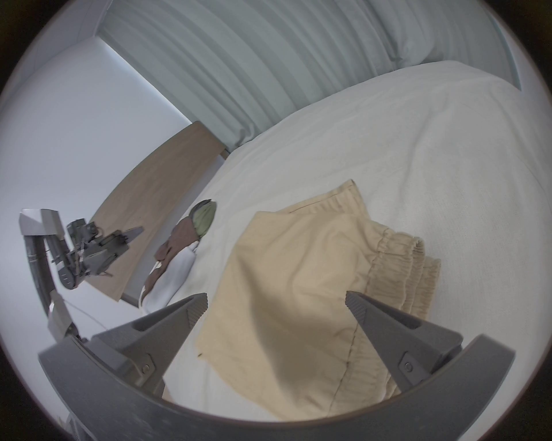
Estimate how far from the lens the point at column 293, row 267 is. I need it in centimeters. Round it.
16 cm

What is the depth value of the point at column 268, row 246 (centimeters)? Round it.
21 cm

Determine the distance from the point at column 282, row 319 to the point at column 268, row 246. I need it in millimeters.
101 mm

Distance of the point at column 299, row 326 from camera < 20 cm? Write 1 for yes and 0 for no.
1

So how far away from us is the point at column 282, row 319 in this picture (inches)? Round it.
5 in

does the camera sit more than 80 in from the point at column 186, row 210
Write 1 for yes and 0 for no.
0

